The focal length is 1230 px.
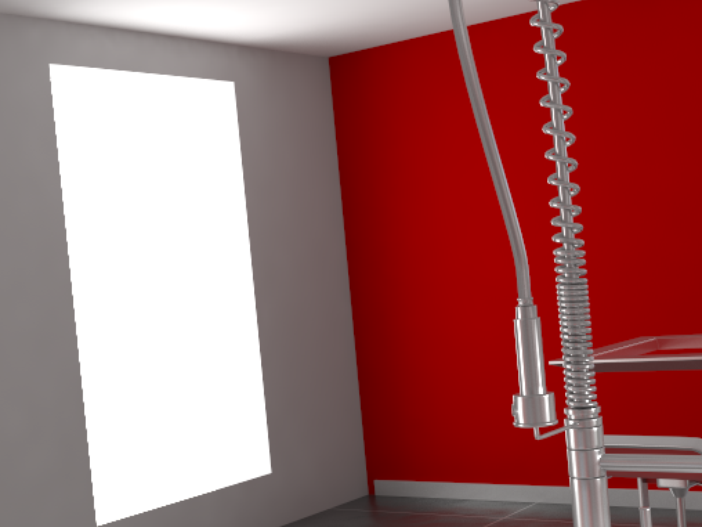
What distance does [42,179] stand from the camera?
538cm

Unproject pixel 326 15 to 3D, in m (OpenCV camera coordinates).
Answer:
(-0.12, -1.21, 6.10)

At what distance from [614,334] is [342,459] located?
5.75ft

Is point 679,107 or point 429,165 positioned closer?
point 679,107

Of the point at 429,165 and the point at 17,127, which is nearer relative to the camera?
the point at 17,127

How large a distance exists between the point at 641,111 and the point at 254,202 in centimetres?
204

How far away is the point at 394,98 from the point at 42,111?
2.31 meters

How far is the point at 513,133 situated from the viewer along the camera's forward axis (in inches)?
262

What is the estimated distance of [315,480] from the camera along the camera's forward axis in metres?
6.87

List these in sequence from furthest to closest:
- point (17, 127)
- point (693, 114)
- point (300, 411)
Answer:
1. point (300, 411)
2. point (693, 114)
3. point (17, 127)

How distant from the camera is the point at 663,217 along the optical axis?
621cm

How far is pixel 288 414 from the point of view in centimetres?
671

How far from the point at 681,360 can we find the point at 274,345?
3.19 metres

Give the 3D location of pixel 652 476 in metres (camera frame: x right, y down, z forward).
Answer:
(0.80, 0.57, 3.31)

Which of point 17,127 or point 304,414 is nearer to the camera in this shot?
point 17,127

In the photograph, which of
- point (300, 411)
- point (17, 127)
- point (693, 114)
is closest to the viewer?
point (17, 127)

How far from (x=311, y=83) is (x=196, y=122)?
31.1 inches

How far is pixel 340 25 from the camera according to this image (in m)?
6.38

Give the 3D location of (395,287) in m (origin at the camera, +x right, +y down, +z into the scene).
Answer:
(0.26, 0.14, 7.11)

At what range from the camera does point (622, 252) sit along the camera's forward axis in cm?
634

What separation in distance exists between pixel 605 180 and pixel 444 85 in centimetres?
108

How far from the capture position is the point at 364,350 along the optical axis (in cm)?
725

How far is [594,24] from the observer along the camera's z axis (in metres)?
6.37
